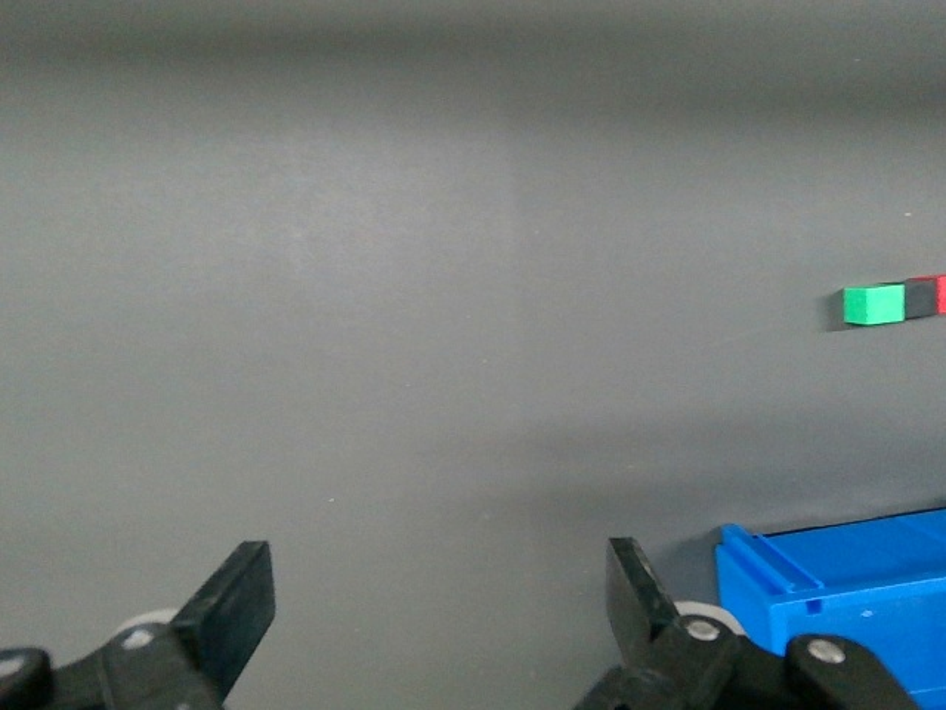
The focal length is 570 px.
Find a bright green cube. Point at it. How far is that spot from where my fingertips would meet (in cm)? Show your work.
Where the fingertips would meet: pixel (441, 578), depth ≈ 16.4 cm
Bright green cube: pixel (878, 303), depth ≈ 55.6 cm
Forward = object depth − fingertip depth = 55.6 − 16.4 = 39.2 cm
Right of the fingertips ≈ 40.3 cm
Down from the fingertips ≈ -11.9 cm
Distance = √(forward² + right² + down²) = √(39.2² + 40.3² + (-11.9)²) = 57.5 cm
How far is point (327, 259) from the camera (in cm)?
56.3
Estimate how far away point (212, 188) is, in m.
0.55
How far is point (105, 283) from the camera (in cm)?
55.8
